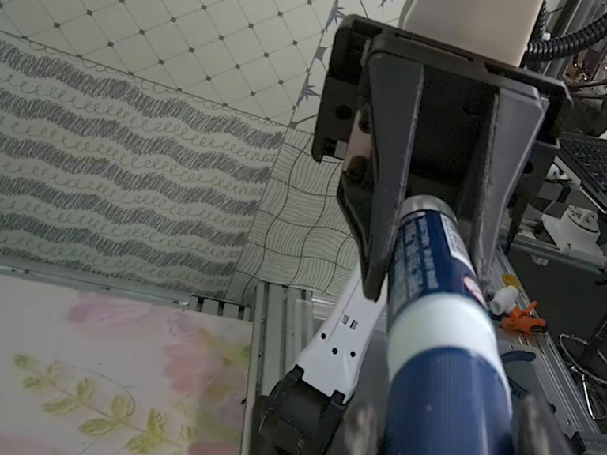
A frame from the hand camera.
How far is the surface at x=305, y=186 located from the surface at x=28, y=370? -> Around 37.1cm.
How far is the surface at x=427, y=309 located from the surface at x=471, y=322? -> Around 1.0cm.
How far is the surface at x=132, y=23 located from the surface at x=466, y=393? -> Around 71.1cm.
What distance is the surface at x=28, y=370 from the camera at? -> Around 70.7cm.
